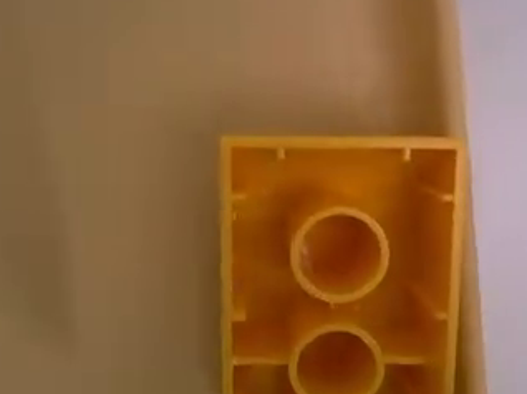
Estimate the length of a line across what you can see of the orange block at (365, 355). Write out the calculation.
Real size: about 3.2 cm
Endpoints: (222, 355), (454, 355)
Apparent size = 454 - 222 = 232 px
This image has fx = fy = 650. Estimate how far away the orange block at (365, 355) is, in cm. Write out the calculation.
Distance = focal length * real size / apparent size = 650 * 3.2 / 232 = 9.0 cm
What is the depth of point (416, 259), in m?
0.093
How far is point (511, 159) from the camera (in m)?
0.109
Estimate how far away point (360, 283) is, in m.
0.089
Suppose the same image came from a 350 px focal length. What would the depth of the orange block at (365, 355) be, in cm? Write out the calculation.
Distance = focal length * real size / apparent size = 350 * 3.2 / 232 = 4.8 cm
